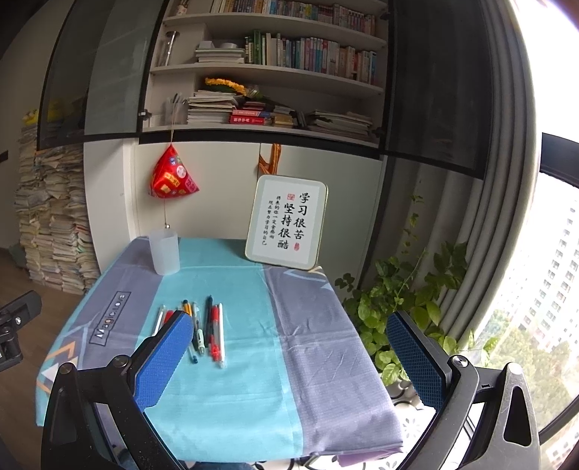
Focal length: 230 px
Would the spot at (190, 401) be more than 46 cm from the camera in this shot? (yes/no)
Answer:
no
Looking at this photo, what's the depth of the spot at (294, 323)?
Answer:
about 41.1 cm
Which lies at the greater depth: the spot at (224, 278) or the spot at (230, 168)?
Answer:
the spot at (230, 168)
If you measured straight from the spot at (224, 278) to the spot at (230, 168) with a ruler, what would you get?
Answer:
about 48.1 cm
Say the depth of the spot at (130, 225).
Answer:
about 80.3 cm
